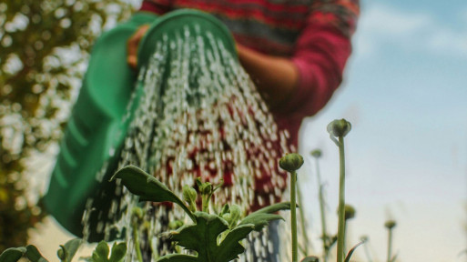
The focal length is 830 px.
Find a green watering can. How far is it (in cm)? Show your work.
Position in the image: (107, 118)
Edges: (58, 222), (175, 11)
Apparent size = sqrt((175 - 58)**2 + (222 - 11)**2) = 241 px
True size ~ 31.4 cm
Depth = focal length * true size / apparent size = 830 * 31.4 / 241 = 108.1 cm
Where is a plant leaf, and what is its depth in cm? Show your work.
Position in the image: (147, 187)
Edges: (116, 171), (195, 218)
Apparent size = sqrt((195 - 116)**2 + (218 - 171)**2) = 92 px
True size ~ 5.8 cm
Depth = focal length * true size / apparent size = 830 * 5.8 / 92 = 52.3 cm
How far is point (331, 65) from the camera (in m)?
1.216
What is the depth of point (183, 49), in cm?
105.2
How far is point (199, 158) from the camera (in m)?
1.061
